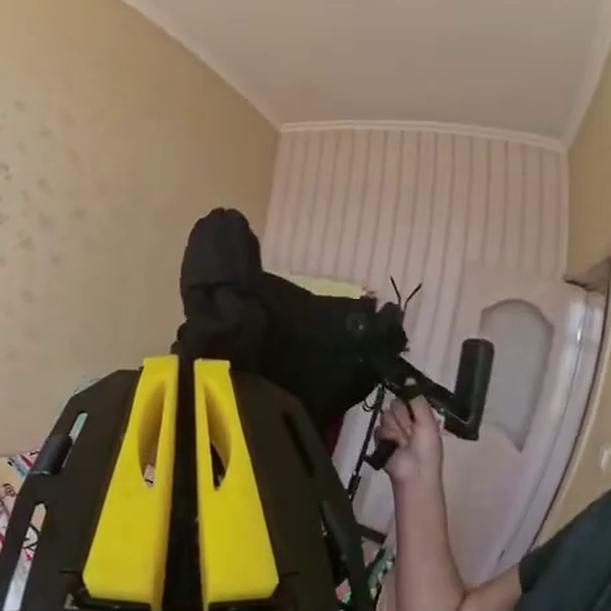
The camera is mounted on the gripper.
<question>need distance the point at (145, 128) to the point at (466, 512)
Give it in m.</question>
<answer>Around 2.819 metres.</answer>
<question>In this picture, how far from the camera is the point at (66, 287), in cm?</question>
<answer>I'd estimate 136.7 centimetres.</answer>
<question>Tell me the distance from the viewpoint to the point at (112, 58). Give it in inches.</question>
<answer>Somewhere near 56.6 inches.</answer>
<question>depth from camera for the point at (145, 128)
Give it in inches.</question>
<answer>The depth is 66.3 inches.</answer>
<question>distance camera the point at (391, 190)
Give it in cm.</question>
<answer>I'd estimate 252.9 centimetres.</answer>
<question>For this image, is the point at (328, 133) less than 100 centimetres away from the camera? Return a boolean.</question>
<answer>False</answer>
